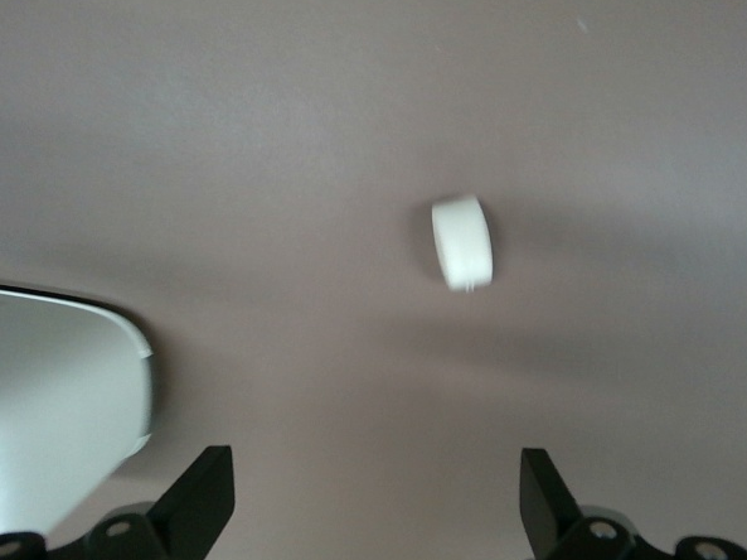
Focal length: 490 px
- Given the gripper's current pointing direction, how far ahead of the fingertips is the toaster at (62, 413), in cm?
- Approximately 15.2 centimetres
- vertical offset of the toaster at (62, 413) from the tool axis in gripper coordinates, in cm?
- 3.1 centimetres down
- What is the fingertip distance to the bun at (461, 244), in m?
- Approximately 0.208 metres
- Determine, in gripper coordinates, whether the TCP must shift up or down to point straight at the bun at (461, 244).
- Up
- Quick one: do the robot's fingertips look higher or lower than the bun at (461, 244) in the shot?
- Lower
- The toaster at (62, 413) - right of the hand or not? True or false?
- False
